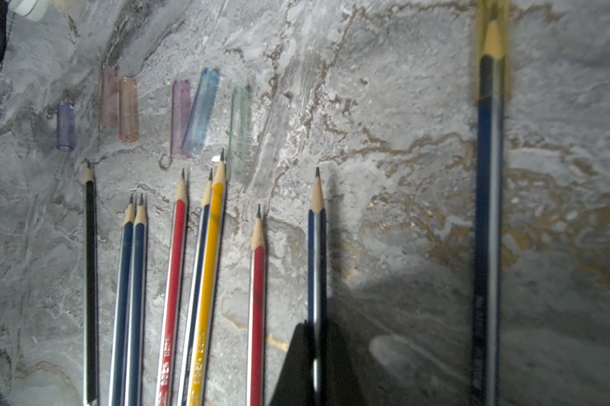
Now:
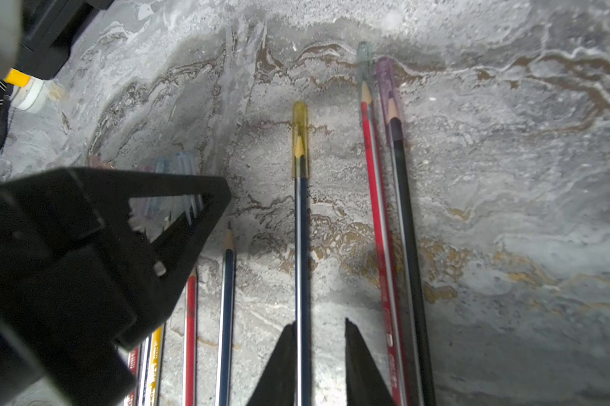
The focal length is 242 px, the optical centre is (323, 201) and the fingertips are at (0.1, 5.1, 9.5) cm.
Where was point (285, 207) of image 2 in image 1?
[444, 153]
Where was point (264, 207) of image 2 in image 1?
[397, 150]
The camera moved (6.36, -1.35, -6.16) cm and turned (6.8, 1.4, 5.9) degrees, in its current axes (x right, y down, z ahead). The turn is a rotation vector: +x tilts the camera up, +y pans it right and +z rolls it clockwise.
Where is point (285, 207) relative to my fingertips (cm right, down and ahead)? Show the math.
In image 1: (444, 153)
Lens distortion: small
With the camera's turn undone = (444, 153) rotated by (-6.8, -1.4, -5.9) degrees = (431, 171)
Parallax in x = 431 - 285 = 146 px
Pixels from centre = 431 - 323 = 108 px
Depth = (focal length × move right - pixels from centre × move ahead) / parallax = (242 × 6.36 - 108 × (-6.16)) / 146 = (1539.12 - (-665.28)) / 146 = 2204.4 / 146 = 15.1 cm
Right of the camera = (x - centre x) × depth / focal length = (285 - 323) × 15.1 / 242 = -2.4 cm
Down from the camera = (y - centre y) × depth / focal length = (207 - 201) × 15.1 / 242 = 0.4 cm
From the fingertips = (right, down, depth) - fingertips = (-2.4, 0.4, 15.1) - (0.1, 5.1, 9.5) = (-2.5, -4.7, 5.6) cm
Between the fingers? no
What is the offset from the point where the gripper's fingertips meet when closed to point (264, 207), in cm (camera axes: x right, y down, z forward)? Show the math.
In image 1: (397, 150)
Lens distortion: small
With the camera's turn undone = (397, 150) rotated by (-6.8, -1.4, -5.9) degrees = (385, 173)
Parallax in x = 385 - 264 = 121 px
Pixels from centre = 385 - 323 = 62 px
Depth = (focal length × move right - pixels from centre × move ahead) / parallax = (242 × 6.36 - 62 × (-6.16)) / 121 = (1539.12 - (-381.92)) / 121 = 1921.04 / 121 = 15.9 cm
Right of the camera = (x - centre x) × depth / focal length = (264 - 323) × 15.9 / 242 = -3.9 cm
Down from the camera = (y - centre y) × depth / focal length = (207 - 201) × 15.9 / 242 = 0.4 cm
From the fingertips = (right, down, depth) - fingertips = (-3.9, 0.4, 15.9) - (0.1, 5.1, 9.5) = (-4.0, -4.7, 6.4) cm
Between the fingers? no
